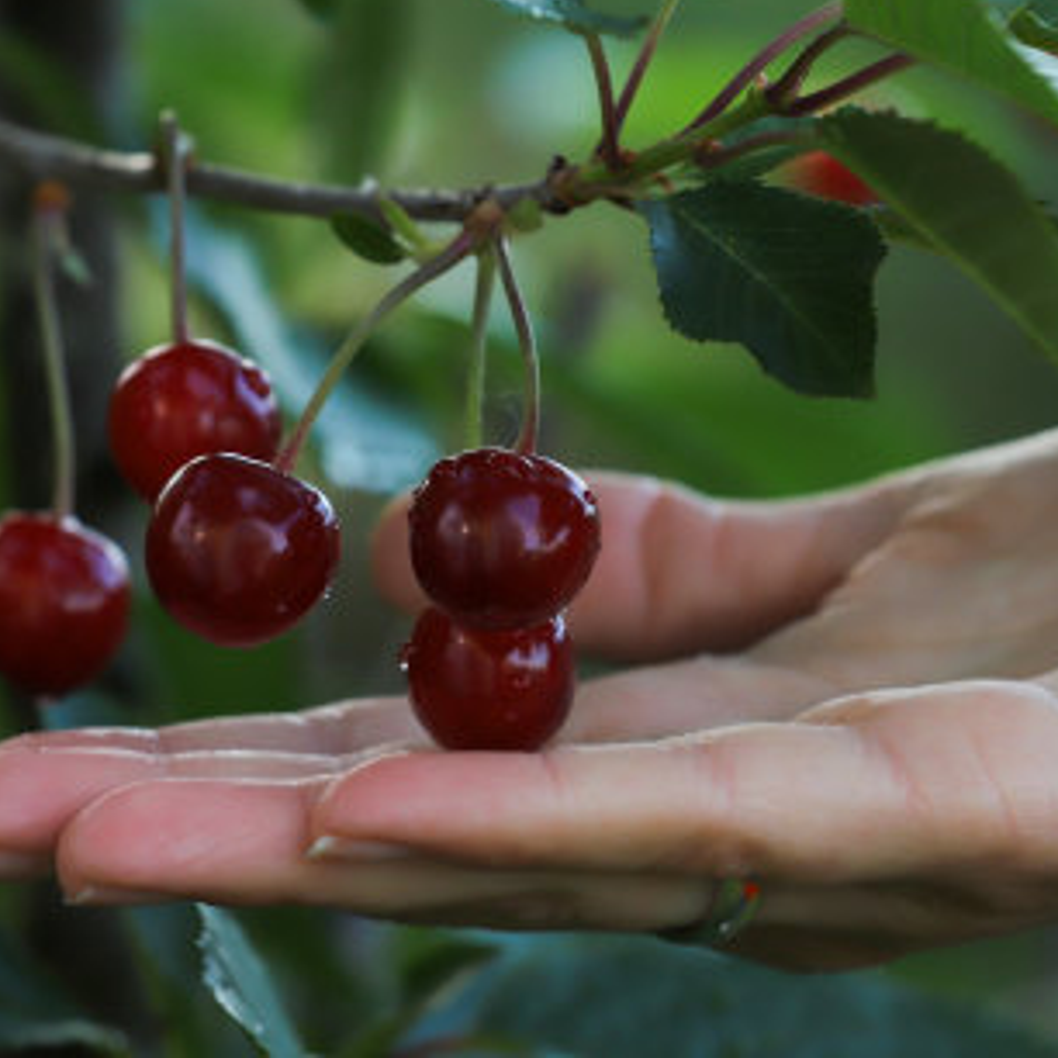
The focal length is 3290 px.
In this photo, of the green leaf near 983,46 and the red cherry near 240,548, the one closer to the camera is the green leaf.
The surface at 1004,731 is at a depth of 34.9 cm.
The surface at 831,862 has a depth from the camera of 34.3 cm.
